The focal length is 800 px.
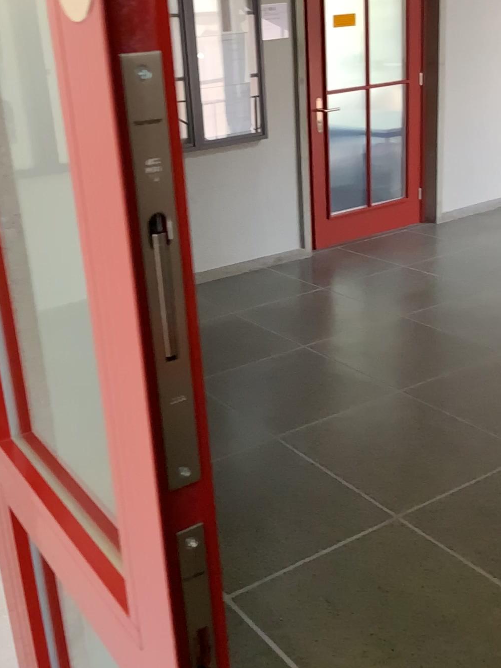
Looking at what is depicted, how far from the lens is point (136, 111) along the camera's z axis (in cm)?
52

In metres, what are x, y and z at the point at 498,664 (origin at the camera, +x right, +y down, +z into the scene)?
(0.62, 0.83, 2.11)

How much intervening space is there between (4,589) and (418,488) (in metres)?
1.95

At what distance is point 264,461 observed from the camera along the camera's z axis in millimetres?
3105

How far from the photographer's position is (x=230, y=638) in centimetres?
224

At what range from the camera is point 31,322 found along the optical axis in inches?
44.5

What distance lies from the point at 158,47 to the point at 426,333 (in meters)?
3.86

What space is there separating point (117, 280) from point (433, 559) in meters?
2.19

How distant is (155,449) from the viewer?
0.61 meters

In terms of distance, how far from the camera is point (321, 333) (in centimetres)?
432

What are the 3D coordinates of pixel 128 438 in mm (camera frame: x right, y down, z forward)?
(-92, 80, 610)

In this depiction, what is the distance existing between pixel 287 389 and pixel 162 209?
3.17 metres

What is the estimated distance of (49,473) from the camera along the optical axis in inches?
38.2

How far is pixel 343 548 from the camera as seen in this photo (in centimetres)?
259

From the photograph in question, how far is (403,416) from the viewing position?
3.38m

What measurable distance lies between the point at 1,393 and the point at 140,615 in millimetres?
441

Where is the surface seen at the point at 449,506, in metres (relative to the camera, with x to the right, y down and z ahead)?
(0.66, 0.58, 2.77)
